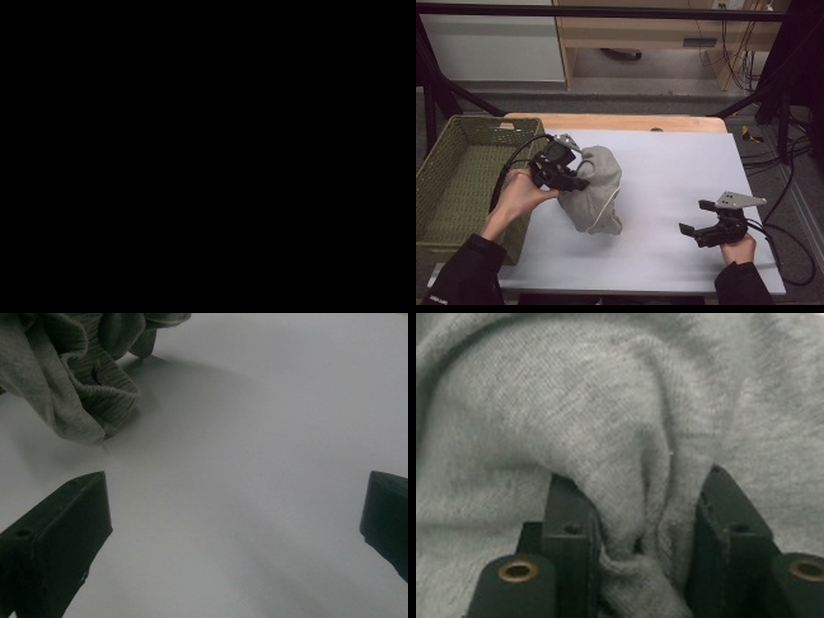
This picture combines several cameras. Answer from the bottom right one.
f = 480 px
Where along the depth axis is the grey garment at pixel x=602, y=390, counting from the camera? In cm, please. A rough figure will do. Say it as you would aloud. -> nine centimetres
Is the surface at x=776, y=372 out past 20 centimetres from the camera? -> no
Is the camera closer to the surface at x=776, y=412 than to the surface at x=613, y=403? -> no
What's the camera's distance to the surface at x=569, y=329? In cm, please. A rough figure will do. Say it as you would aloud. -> nine centimetres
